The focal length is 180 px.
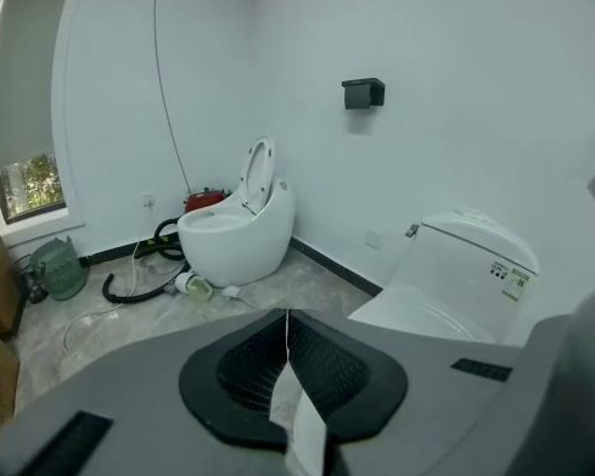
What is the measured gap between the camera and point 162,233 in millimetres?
1311

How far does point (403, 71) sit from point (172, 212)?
5.920ft

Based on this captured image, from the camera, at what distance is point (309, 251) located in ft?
4.547

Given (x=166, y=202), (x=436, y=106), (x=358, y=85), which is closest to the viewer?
(x=436, y=106)

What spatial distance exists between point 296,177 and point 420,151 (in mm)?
813

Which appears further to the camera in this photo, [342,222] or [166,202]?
[166,202]

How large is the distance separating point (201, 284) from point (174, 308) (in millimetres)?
204

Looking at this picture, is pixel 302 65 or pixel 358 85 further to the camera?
pixel 302 65

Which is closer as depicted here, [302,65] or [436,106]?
[436,106]

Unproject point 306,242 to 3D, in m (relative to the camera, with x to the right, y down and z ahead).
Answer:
(0.065, 0.038, 1.401)

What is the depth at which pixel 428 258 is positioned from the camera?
49.4 centimetres

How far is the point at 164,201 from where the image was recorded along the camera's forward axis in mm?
1263

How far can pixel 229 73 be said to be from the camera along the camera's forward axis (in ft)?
3.631

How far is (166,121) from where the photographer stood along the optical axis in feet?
3.323

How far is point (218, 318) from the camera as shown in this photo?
0.868 m

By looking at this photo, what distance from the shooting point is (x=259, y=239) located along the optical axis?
95.9cm

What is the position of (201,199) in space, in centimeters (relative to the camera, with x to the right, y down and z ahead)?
(-69.8, -27.3, 120.8)

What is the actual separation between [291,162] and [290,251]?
69.7 centimetres

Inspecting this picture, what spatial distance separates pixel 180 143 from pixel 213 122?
32.1cm

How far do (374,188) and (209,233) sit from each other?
84.8 centimetres

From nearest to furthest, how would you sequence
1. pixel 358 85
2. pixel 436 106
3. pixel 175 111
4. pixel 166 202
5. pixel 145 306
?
pixel 436 106 < pixel 358 85 < pixel 145 306 < pixel 175 111 < pixel 166 202

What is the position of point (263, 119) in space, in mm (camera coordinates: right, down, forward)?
(-276, -970, 1306)

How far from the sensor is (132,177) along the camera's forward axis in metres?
1.020
